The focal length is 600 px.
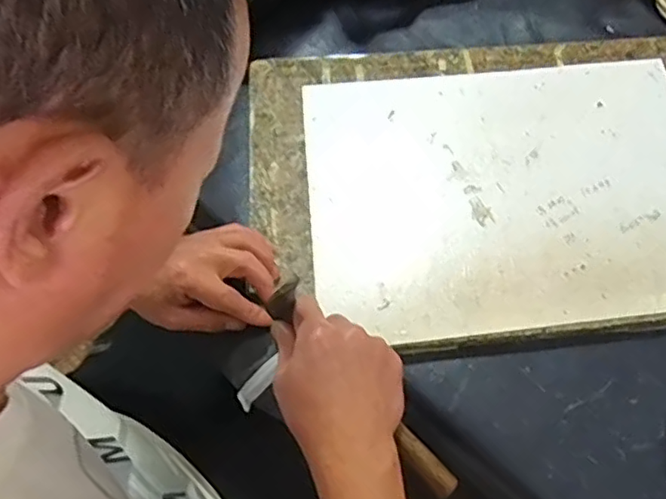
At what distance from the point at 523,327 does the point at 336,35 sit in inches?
15.39

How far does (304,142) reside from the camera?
61.0 cm

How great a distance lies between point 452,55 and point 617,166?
0.697 ft

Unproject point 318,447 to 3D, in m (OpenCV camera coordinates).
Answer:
(-0.007, 0.124, 0.374)

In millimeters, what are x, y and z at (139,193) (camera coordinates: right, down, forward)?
(-70, -21, 243)

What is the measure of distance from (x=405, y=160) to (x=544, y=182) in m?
0.137

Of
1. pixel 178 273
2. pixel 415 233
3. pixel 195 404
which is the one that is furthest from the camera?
pixel 195 404

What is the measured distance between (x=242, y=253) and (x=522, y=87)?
13.25 inches

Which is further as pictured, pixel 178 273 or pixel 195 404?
pixel 195 404

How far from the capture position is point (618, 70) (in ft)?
1.971

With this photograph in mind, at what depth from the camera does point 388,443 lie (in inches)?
15.12

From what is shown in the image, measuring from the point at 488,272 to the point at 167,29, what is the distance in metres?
0.385

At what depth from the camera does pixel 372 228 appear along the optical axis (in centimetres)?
56.0

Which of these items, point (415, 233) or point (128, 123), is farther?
point (415, 233)

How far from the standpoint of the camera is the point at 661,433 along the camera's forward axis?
1.502ft

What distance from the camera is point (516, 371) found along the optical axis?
49.6 cm

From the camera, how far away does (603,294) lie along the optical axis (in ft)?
1.649

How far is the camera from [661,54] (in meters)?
0.613

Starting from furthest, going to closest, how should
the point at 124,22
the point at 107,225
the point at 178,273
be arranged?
the point at 178,273 > the point at 107,225 > the point at 124,22

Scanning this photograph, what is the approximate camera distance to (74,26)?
0.187m

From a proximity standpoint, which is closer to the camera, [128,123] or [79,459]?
[128,123]

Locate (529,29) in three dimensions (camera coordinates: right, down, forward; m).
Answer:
(0.224, -0.249, 0.663)

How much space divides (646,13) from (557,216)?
30.5 cm
